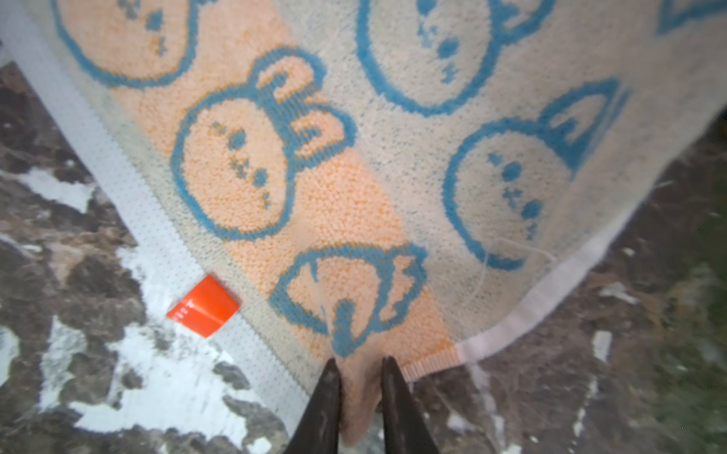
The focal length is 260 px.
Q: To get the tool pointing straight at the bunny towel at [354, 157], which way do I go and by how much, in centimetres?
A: In its own frame, the gripper should go toward the bunny towel at [354, 157] by 0.1 cm to the left and 6.9 cm up.
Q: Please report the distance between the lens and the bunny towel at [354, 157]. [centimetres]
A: From where the picture was taken, the bunny towel at [354, 157] is about 8.3 cm away.
